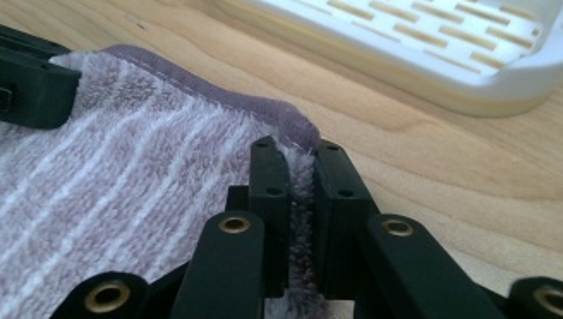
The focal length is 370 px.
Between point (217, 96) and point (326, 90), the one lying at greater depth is point (326, 90).
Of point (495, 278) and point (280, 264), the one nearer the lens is point (280, 264).
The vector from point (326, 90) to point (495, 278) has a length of 0.09 metres.
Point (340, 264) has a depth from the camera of 0.08 metres.
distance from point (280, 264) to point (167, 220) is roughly 0.04 metres
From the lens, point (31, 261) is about 0.10 metres away.
